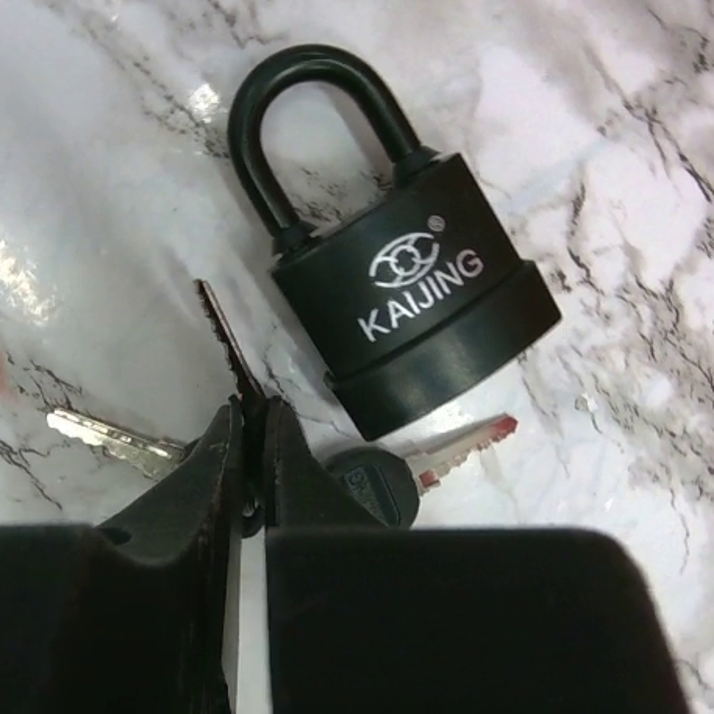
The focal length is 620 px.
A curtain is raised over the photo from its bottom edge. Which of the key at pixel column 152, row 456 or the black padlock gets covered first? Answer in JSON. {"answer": "the key"}
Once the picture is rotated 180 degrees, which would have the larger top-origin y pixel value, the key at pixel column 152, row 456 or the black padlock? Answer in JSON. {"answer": "the black padlock"}
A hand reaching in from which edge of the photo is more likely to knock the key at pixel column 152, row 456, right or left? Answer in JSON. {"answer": "left"}
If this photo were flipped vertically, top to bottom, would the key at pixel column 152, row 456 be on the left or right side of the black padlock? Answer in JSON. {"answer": "left"}
